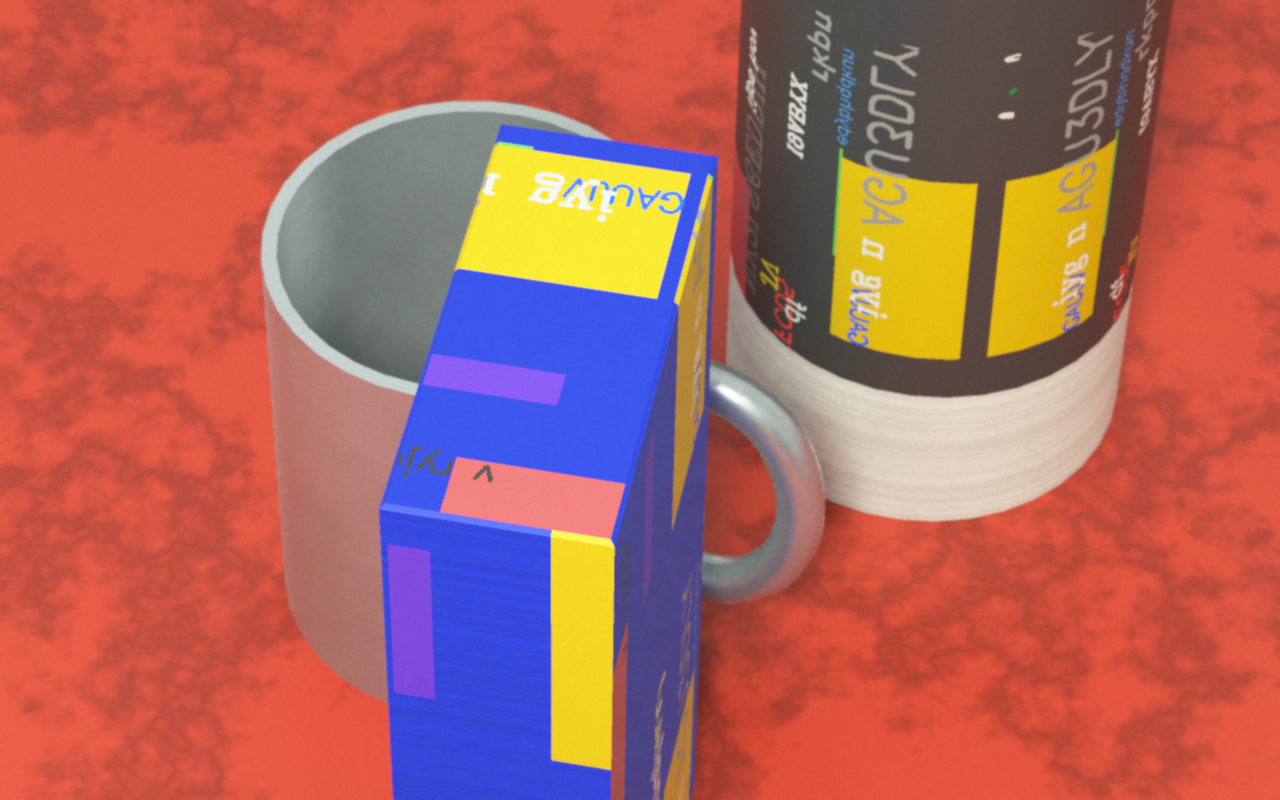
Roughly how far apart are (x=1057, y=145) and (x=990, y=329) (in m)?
0.051

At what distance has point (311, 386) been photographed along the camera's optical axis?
2.740 feet

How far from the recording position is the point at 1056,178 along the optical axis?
85.8 centimetres

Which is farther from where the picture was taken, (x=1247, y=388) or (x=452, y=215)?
(x=1247, y=388)

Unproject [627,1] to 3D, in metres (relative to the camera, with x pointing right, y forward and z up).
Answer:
(-0.003, 1.041, 0.097)

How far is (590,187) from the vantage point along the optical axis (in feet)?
2.421

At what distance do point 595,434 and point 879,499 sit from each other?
0.236 metres

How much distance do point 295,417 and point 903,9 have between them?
0.478 ft

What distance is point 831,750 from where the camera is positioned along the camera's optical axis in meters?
0.887

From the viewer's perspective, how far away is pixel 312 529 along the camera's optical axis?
87.0cm

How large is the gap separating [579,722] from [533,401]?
57 mm

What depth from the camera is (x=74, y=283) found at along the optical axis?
3.196ft

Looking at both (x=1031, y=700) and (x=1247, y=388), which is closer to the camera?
(x=1031, y=700)

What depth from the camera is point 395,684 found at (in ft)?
2.369

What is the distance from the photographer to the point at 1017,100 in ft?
2.747

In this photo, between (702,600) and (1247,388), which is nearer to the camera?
(702,600)

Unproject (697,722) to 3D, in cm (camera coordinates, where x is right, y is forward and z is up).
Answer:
(1.2, 89.2, -6.7)

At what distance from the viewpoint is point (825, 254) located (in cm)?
88.0

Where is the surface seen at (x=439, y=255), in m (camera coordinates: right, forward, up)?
(-0.042, 0.901, 0.031)

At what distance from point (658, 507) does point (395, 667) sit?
0.055 meters

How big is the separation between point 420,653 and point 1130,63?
0.219 metres
